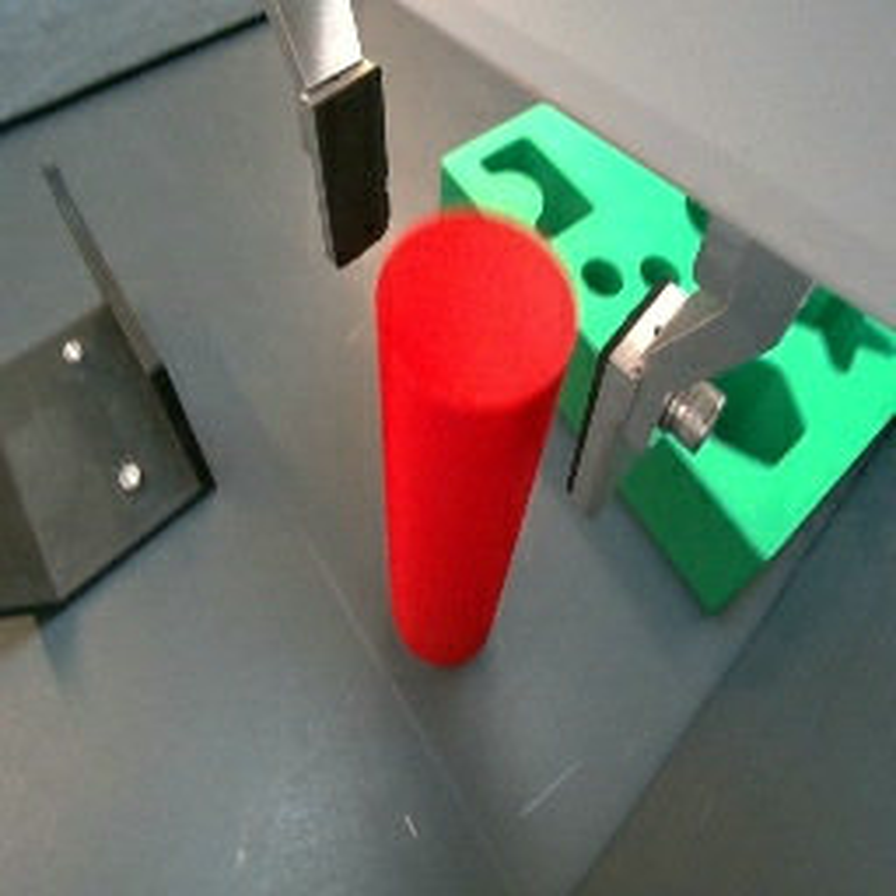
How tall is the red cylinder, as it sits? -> 151 millimetres
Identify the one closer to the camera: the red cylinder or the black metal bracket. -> the red cylinder
